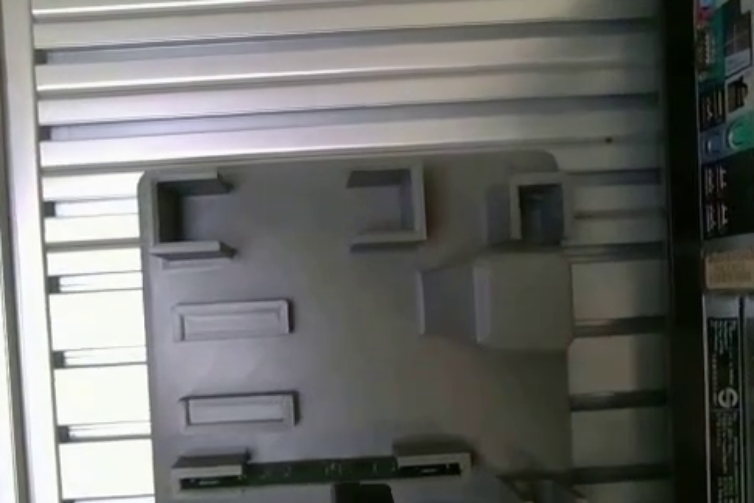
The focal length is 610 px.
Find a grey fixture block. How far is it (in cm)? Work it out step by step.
Position in the image: (208, 322)
Edges: (175, 323), (289, 317)
Size in pixels = √((289 - 175)² + (323 - 317)²) = 114 px
Actual size ≈ 5.7 cm
Depth = focal length × actual size / size in pixels = 610 × 5.7 / 114 = 30.5 cm
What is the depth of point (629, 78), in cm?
31.8
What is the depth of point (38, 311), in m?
0.32
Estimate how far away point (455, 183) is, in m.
0.32
